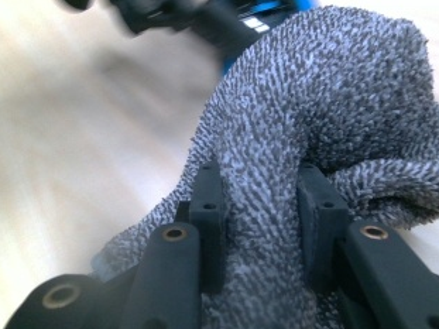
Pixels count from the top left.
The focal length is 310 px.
Query: Determine whether the spot at pixel [140, 116] or the spot at pixel [212, 27] is closer to the camera.
Result: spot at pixel [212, 27]
Query: distance the spot at pixel [230, 59] and the spot at pixel [140, 116]
Give it in meters. A rough figure will do. Leave out the unit.
Result: 0.08
Query: How much further away from here is the spot at pixel [18, 53] than the spot at pixel [230, 59] in meters? A rough figure will do. Leave out the unit.
Result: 0.11
Query: If you measured straight from the spot at pixel [209, 31] to the spot at pixel [18, 53] with a ruler, what would you get in meters? A rough figure will do. Leave out the unit.
Result: 0.22
